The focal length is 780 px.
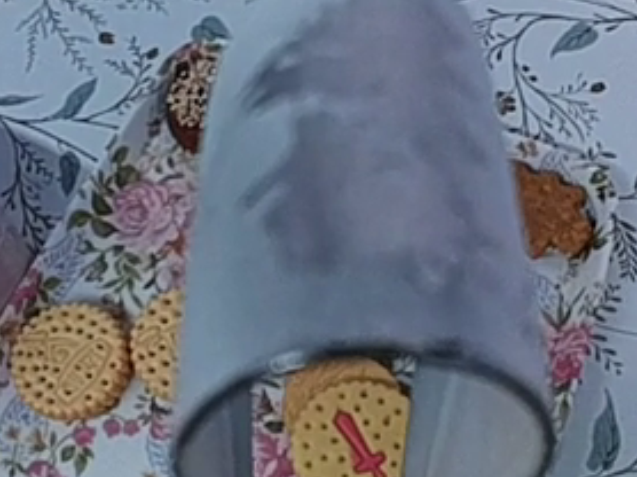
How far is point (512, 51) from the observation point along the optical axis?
1.207 feet

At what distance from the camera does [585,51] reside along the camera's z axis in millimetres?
367

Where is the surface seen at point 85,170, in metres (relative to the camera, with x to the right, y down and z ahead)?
(-0.105, -0.029, 0.341)

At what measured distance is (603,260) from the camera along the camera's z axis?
0.299 metres

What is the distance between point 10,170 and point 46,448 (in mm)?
131

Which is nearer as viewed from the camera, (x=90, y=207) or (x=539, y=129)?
(x=90, y=207)

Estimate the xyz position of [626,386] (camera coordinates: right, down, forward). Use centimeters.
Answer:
(12.2, 6.2, 29.3)

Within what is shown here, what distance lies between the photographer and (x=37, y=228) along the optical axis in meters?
0.327

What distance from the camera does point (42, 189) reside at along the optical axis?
0.336 meters

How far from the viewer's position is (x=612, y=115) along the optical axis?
35.0cm

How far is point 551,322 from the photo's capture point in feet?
0.994

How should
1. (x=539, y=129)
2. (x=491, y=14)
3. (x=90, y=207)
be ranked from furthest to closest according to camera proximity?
(x=491, y=14), (x=539, y=129), (x=90, y=207)

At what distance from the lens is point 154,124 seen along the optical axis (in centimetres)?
34.3

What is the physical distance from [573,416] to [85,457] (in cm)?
18.6

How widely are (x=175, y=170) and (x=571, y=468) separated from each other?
0.674ft

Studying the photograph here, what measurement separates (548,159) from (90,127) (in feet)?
0.681

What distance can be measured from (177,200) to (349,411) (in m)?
0.119

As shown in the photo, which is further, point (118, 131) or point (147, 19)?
point (147, 19)

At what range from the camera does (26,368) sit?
28.5 centimetres

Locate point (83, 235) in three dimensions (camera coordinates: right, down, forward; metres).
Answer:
(-0.098, 0.000, 0.319)

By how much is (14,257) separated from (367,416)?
0.478 feet

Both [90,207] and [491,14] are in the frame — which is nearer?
[90,207]

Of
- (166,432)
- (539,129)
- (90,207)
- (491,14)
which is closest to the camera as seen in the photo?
(166,432)
